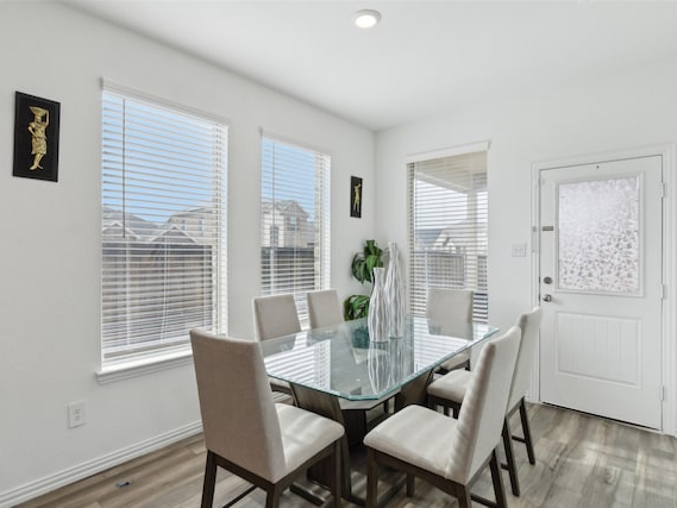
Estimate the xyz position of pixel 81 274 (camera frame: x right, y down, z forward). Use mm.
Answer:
(-1470, 116, 2183)

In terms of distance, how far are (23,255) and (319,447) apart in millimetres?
1785

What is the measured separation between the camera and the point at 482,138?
3.67 metres

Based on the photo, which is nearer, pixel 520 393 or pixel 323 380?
pixel 323 380

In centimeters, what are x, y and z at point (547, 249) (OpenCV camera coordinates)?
(177, -4, 331)

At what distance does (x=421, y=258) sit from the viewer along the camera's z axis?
4195mm

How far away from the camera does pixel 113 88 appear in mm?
2309

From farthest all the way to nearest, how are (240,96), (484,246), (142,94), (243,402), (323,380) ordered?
(484,246) > (240,96) > (142,94) > (323,380) > (243,402)

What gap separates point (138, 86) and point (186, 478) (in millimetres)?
2393

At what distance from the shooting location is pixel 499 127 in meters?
3.58

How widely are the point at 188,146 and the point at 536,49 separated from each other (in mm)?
2494

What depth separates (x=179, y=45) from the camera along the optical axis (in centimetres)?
258

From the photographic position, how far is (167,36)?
2466 mm

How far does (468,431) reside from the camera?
1.42 m

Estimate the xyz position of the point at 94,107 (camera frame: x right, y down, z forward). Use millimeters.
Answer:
(-1428, -856, 2237)

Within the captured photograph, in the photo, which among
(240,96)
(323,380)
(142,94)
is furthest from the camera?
(240,96)

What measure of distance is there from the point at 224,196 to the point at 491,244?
2419 millimetres

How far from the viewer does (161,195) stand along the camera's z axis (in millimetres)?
2572

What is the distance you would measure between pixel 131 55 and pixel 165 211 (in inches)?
38.8

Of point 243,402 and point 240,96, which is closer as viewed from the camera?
point 243,402

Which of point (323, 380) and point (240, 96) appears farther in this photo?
point (240, 96)

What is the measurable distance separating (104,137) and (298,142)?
1.63 meters

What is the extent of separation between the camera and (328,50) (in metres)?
2.64
